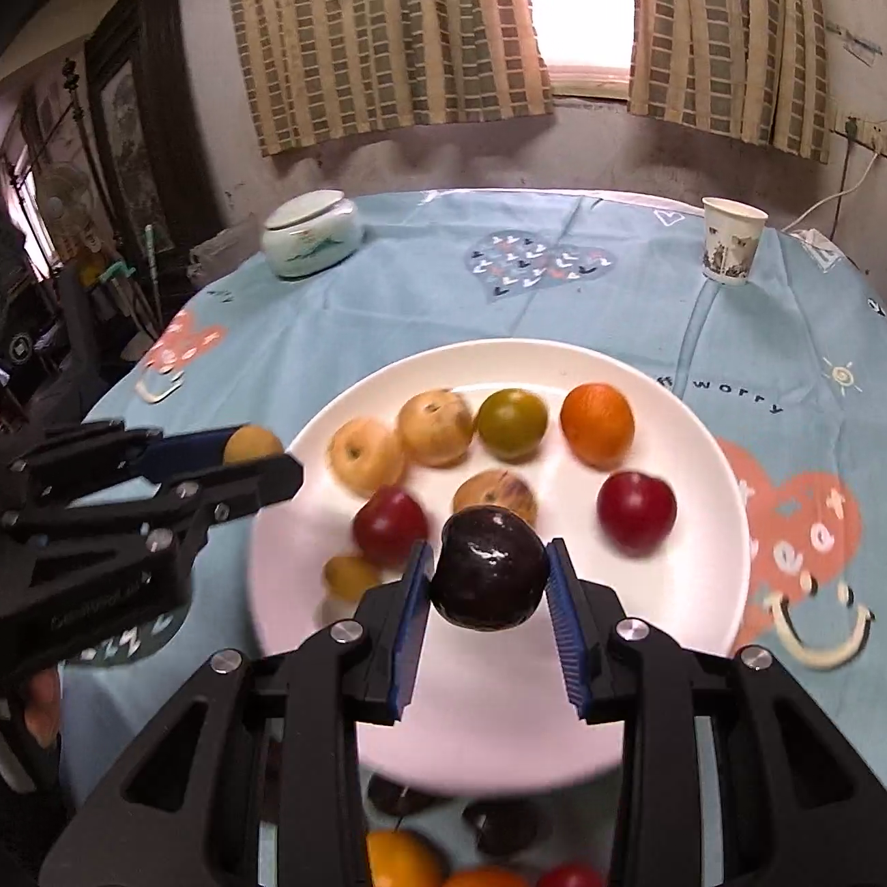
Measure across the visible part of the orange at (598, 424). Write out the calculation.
Actual size: about 3.8 cm
Endpoints: (566, 439), (631, 411)
Size in the image = sqrt((631 - 566)^2 + (439 - 411)^2) = 71 px
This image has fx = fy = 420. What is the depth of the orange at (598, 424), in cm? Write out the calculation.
Distance from the camera = focal length * actual size / size in the image = 420 * 3.8 / 71 = 22.5 cm
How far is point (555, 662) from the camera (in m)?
0.17
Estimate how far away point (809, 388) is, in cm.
25.8
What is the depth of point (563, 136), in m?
0.81
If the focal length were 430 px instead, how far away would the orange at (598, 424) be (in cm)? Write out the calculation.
Distance from the camera = focal length * actual size / size in the image = 430 * 3.8 / 71 = 23.0 cm
